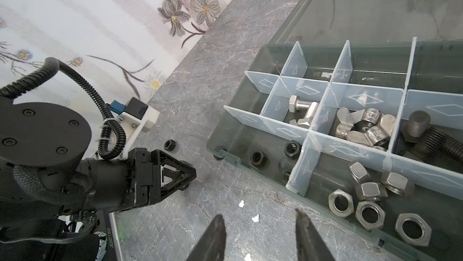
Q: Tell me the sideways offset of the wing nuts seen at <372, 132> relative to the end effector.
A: 123 mm right
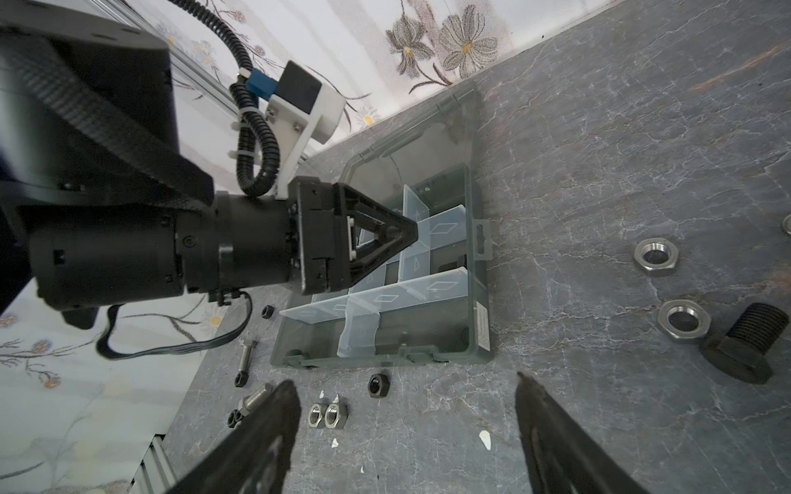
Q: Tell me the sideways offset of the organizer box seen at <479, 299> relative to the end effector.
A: 67 mm right
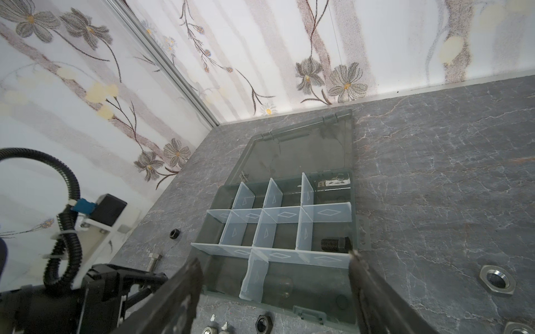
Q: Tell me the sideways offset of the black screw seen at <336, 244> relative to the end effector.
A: 91 mm right
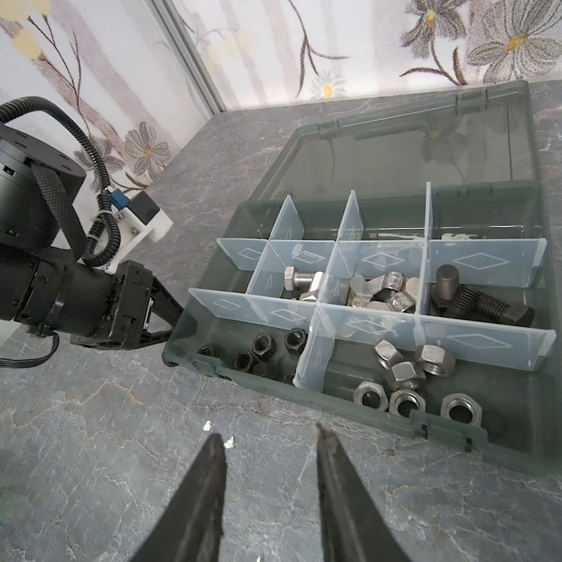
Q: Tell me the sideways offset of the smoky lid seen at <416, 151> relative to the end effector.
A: 185 mm right
